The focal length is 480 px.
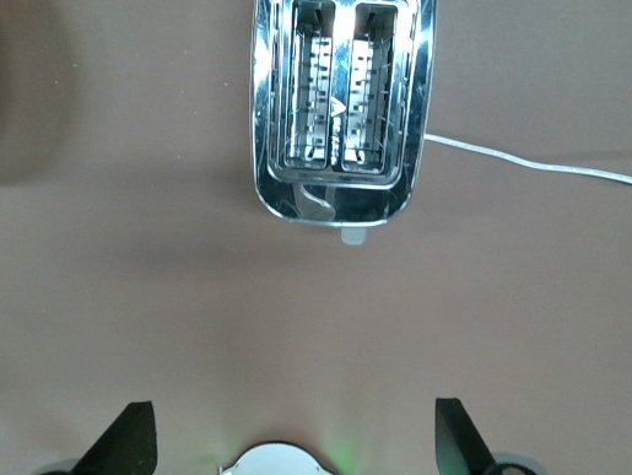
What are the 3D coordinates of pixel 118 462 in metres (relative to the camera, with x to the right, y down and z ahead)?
(-0.051, 0.058, 0.124)

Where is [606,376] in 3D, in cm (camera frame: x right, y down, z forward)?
(42.2, 20.1, 67.5)

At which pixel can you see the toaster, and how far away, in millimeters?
[341, 81], 404 millimeters

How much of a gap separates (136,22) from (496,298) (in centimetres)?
57.8

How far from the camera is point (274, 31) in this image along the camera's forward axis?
39.4cm

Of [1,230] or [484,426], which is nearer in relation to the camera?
[1,230]

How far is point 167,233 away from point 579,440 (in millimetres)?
682

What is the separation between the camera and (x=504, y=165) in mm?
592

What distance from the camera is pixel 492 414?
2.307ft

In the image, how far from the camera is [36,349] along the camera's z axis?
0.705 metres

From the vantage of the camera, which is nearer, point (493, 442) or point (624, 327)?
point (624, 327)

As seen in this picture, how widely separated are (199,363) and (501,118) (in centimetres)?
53.3

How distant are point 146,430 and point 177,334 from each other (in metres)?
0.567

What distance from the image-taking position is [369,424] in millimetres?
717

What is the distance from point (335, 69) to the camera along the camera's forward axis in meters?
0.401

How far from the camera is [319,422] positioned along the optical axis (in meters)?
0.721

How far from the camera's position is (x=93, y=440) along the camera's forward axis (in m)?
0.750

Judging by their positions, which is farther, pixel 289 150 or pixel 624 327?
pixel 624 327
